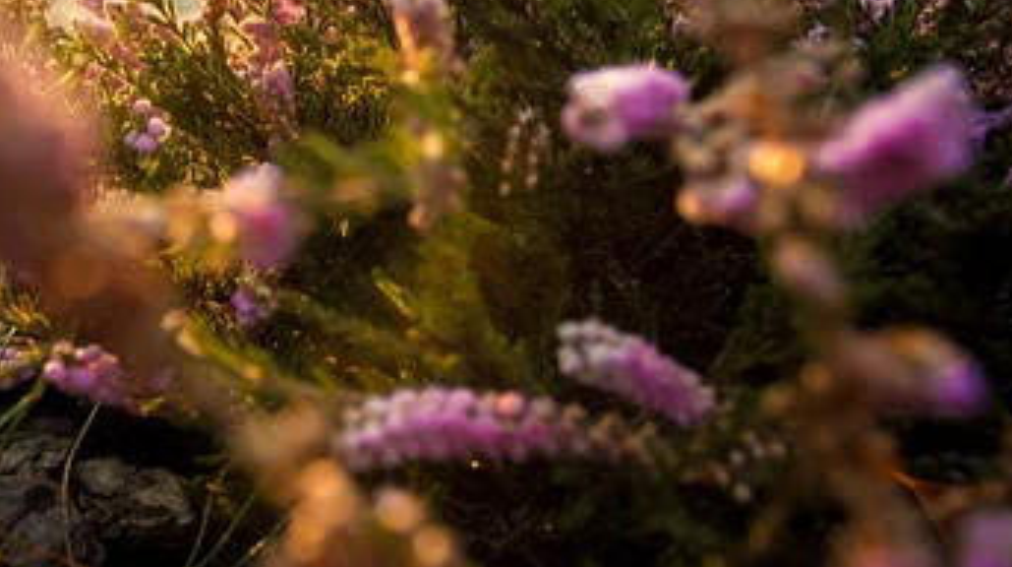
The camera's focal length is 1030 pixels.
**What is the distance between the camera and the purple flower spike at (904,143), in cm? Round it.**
Around 13 cm.

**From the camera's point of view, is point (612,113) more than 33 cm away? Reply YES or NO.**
NO.

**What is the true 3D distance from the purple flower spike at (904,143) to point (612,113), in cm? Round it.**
Around 5 cm.

